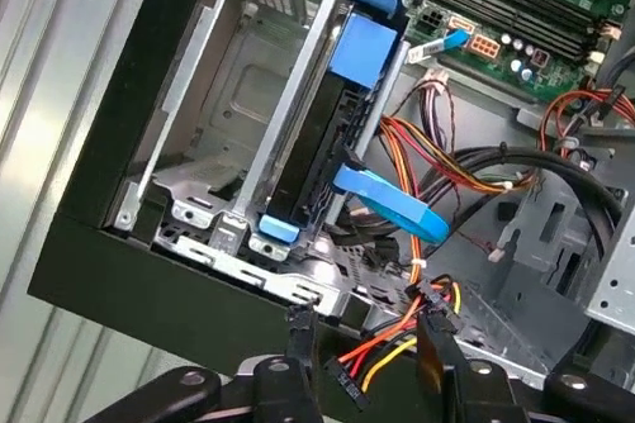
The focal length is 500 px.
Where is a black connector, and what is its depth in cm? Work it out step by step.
Position in the image: (333, 367)
Edge pixels: (329, 361), (367, 407)
Span in pixels = √((367 - 329)² + (407 - 361)²) = 60 px
Real span ≈ 2.3 cm
Distance from the camera = focal length × real span / span in pixels = 500 × 2.3 / 60 = 19.2 cm
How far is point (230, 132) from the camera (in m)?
0.365
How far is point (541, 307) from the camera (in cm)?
30.8
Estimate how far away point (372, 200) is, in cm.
18.3
